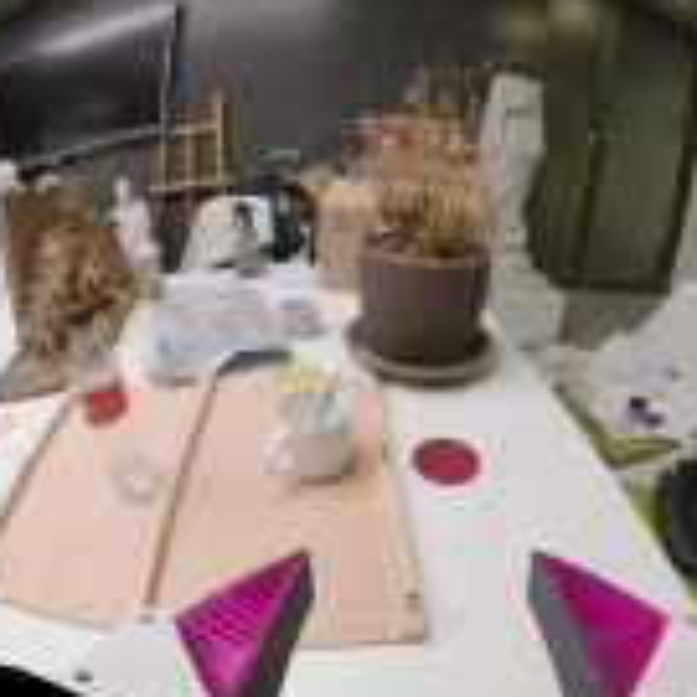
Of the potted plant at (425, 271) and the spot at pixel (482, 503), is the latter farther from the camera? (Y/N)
N.
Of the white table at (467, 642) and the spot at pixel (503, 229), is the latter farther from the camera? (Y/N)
Y.
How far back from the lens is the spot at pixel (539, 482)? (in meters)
0.516 m.
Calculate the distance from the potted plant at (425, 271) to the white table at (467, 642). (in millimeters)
491 mm.
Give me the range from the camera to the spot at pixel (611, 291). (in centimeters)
328.4 cm.
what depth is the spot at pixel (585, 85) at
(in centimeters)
245.9 cm.
